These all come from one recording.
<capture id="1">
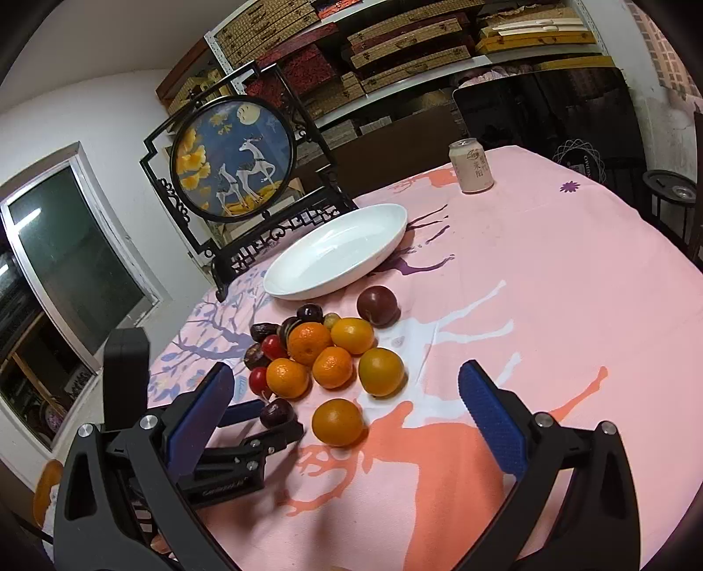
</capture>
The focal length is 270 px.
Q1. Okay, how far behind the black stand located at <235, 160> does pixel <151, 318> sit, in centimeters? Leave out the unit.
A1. 62.0

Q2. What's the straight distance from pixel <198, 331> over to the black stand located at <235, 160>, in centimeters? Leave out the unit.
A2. 39.2

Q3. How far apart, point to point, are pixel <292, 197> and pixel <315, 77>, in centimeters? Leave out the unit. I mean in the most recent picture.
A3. 63.1

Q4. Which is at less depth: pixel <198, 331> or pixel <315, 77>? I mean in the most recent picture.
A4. pixel <198, 331>

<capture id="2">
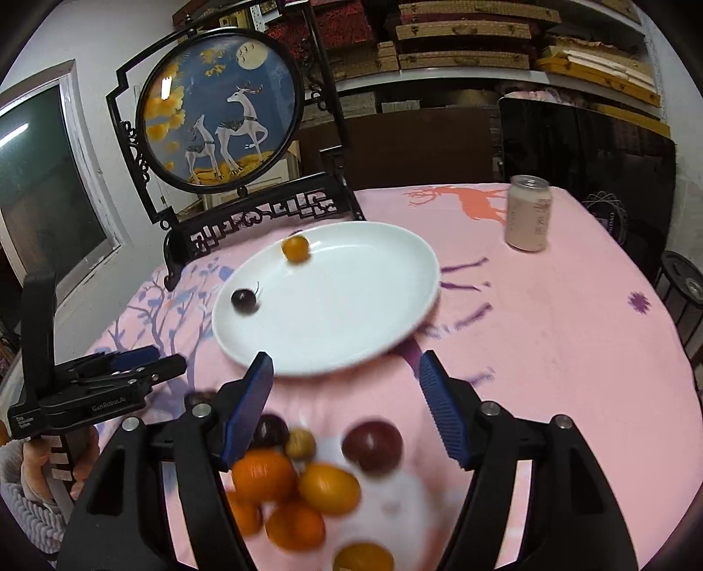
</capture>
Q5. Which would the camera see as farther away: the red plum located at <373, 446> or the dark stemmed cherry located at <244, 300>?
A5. dark stemmed cherry

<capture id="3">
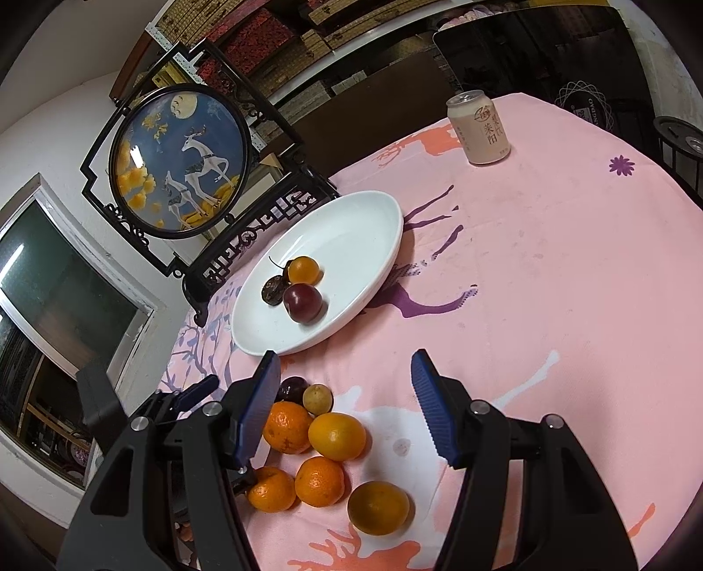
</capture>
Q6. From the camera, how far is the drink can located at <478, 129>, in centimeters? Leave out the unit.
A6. 25.6

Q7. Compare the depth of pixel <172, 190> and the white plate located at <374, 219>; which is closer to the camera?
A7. white plate located at <374, 219>

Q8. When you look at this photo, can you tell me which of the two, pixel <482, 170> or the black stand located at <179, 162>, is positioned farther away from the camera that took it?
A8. black stand located at <179, 162>

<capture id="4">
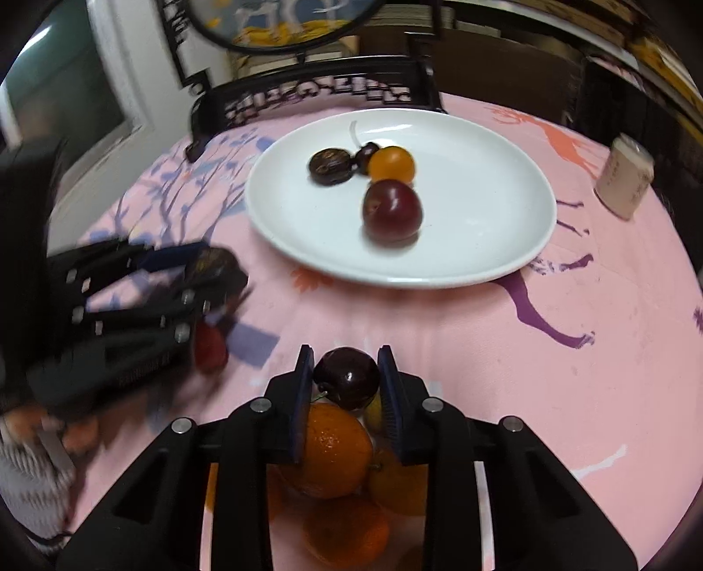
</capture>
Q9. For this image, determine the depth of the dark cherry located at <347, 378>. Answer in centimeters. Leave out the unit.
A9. 10.0

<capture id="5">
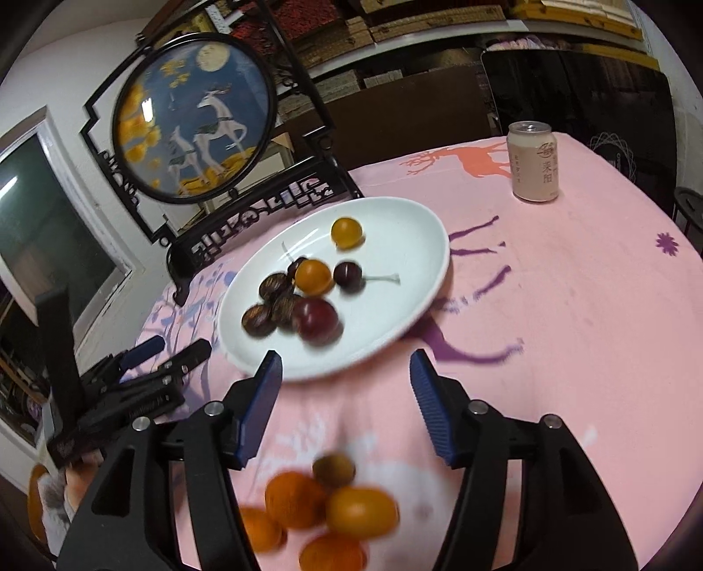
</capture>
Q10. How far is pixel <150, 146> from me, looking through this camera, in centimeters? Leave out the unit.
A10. 32.1

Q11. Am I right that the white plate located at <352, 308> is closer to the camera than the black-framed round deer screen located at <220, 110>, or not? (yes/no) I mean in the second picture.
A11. yes

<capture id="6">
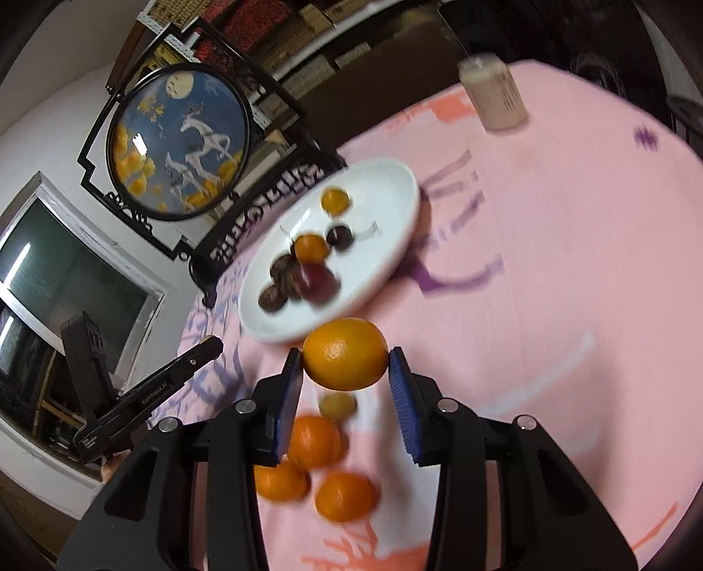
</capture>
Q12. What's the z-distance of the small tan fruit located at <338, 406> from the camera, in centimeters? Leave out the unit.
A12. 17.3

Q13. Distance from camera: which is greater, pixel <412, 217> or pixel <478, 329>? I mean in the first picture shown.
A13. pixel <412, 217>

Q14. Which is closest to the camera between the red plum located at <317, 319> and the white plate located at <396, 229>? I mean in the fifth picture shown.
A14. red plum

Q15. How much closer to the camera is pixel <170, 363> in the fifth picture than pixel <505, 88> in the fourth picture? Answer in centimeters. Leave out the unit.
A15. 48.6

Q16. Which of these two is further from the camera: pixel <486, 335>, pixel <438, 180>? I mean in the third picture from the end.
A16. pixel <438, 180>

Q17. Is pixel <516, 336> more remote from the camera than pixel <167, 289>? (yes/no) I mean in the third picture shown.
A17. no

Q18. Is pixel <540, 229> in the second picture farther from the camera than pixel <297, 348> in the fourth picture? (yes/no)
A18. yes

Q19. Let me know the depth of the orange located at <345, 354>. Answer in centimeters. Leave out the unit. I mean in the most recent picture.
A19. 11.6

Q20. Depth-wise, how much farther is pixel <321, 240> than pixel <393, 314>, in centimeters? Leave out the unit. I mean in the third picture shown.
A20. 16.0

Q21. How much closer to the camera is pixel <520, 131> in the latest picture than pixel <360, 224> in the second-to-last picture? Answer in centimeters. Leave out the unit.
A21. 11.5

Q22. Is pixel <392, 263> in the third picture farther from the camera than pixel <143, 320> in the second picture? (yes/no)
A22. no

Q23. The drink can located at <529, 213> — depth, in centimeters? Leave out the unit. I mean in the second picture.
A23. 26.8

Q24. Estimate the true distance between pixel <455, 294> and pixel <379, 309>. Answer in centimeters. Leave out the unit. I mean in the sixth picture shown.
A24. 6.6

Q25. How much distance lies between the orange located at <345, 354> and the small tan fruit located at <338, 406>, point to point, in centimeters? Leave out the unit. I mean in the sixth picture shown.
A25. 7.8

